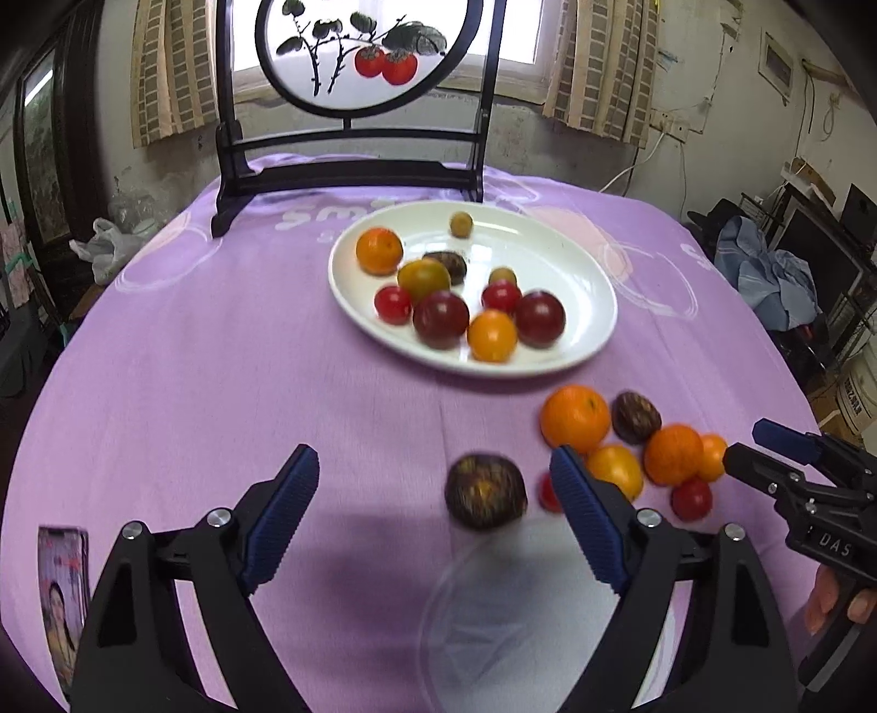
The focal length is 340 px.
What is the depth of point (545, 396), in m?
0.232
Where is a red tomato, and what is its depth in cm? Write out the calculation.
Location: (394, 307)
Opposite edges: (387, 285), (400, 325)
Size in the image = √((400 − 387)² + (325 − 285)²) = 42 px
True size ≈ 3.1 cm
Depth = focal length × true size ÷ size in the image = 340 × 3.1 ÷ 42 = 25.1 cm
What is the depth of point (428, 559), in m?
0.156
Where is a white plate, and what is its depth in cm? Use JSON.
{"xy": [546, 261], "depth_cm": 33.8}
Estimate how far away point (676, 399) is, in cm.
24.0
